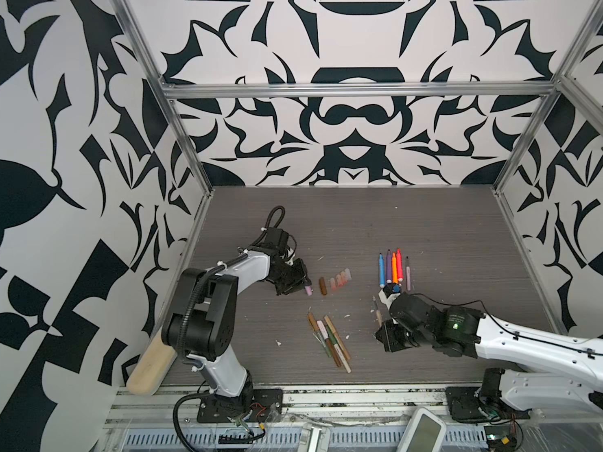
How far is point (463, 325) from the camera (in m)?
0.549
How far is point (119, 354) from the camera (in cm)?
78.4
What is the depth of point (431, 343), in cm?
57.2
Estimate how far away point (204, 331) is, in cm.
47.0
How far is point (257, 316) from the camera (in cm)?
90.0
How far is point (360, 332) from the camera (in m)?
0.866
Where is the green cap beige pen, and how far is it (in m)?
(339, 350), 0.830 m
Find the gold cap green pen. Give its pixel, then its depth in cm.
(312, 321), 88.4 cm
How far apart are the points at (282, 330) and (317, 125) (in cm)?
67.3
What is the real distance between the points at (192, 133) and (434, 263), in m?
0.947
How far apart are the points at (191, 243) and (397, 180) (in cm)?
82.9
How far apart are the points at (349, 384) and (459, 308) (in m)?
0.397
